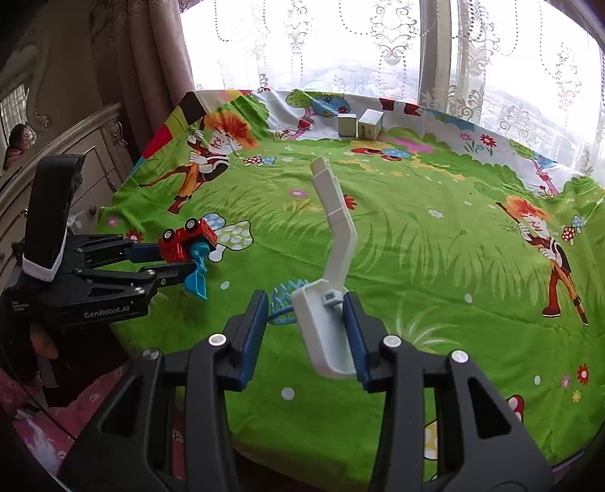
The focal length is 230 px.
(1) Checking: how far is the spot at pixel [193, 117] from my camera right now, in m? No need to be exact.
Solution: 0.37 m.
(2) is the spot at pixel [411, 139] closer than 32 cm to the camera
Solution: No.
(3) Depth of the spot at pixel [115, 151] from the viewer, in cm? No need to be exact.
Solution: 50 cm.
